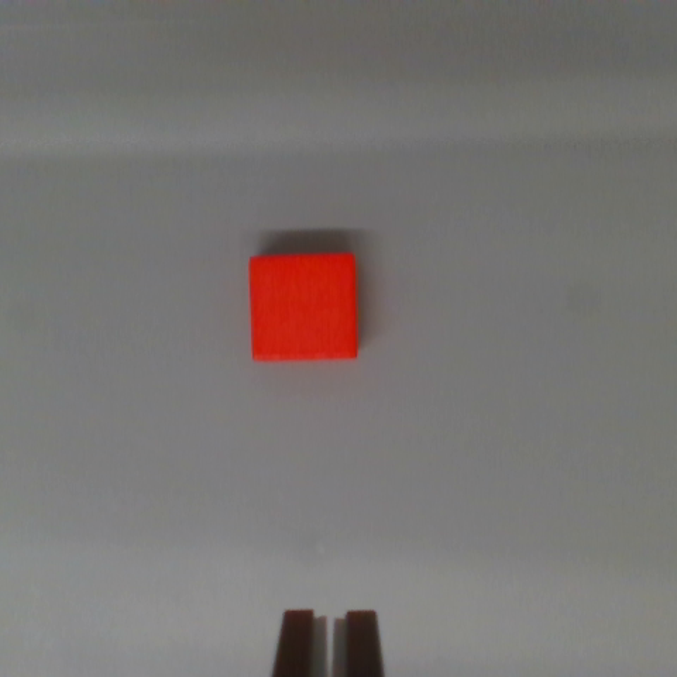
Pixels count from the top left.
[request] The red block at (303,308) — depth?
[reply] 363 millimetres
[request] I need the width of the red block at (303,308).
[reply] 46 millimetres
